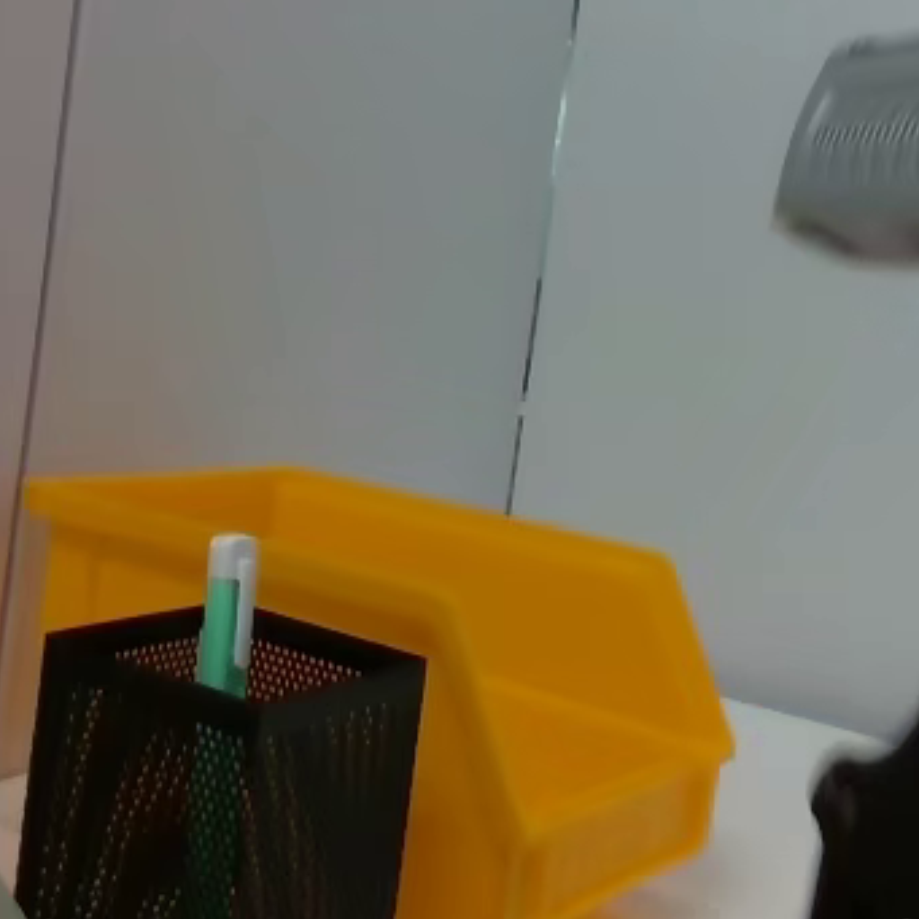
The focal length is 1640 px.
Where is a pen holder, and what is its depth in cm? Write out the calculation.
Location: (214, 826)
Opposite edges: (31, 773), (406, 815)
Size in pixels = sqrt((406 - 31)^2 + (815 - 773)^2) = 377 px
True size: about 9.6 cm
Depth = focal length * true size / size in pixels = 1640 * 9.6 / 377 = 41.8 cm
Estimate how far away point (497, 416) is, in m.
0.923
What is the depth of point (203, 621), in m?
0.458
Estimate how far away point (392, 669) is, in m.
0.426
